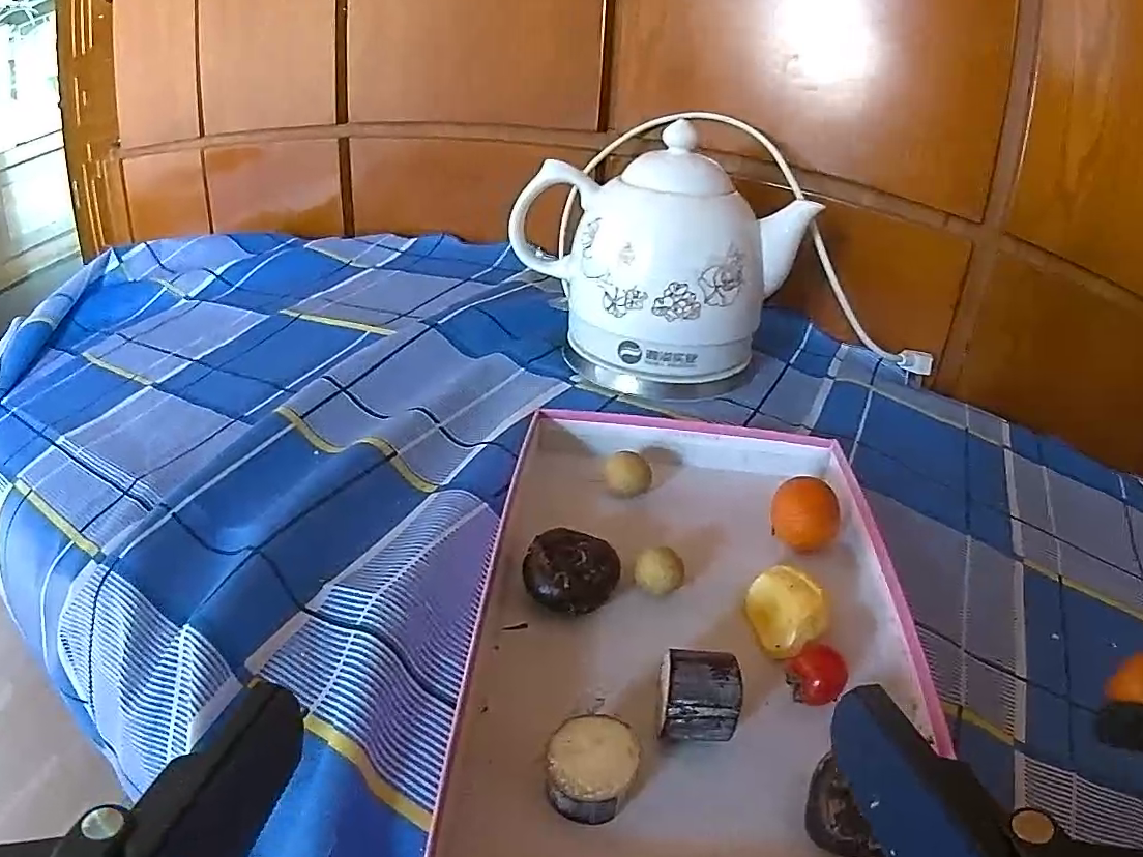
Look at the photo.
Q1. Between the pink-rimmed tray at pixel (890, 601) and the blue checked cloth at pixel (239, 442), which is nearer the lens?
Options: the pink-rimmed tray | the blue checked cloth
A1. the pink-rimmed tray

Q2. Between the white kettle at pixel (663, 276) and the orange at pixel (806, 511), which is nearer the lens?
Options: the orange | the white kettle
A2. the orange

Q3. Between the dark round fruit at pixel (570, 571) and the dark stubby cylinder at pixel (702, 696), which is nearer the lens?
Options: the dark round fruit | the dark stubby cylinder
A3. the dark stubby cylinder

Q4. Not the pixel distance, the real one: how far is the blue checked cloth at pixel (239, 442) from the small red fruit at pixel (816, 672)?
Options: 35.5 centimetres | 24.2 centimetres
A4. 35.5 centimetres

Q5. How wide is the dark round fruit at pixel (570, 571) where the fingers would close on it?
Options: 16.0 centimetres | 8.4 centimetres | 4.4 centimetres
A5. 4.4 centimetres

